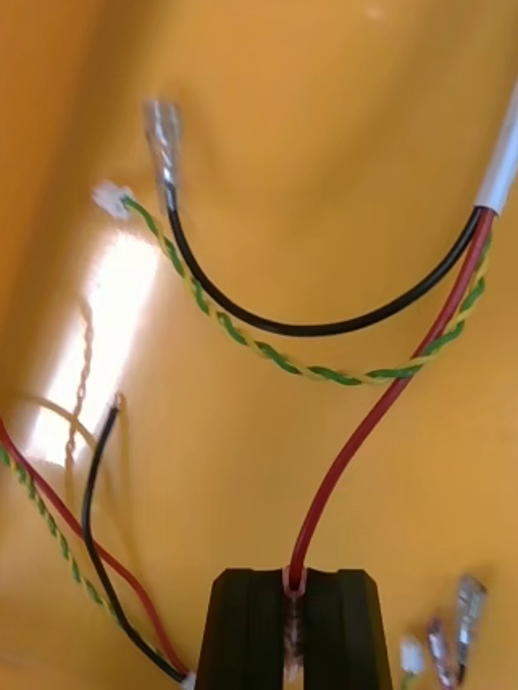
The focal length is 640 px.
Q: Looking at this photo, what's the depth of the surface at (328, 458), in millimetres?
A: Roughly 153 mm.
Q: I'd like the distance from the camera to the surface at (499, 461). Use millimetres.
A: Roughly 148 mm.
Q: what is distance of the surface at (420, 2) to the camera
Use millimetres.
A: Roughly 108 mm.
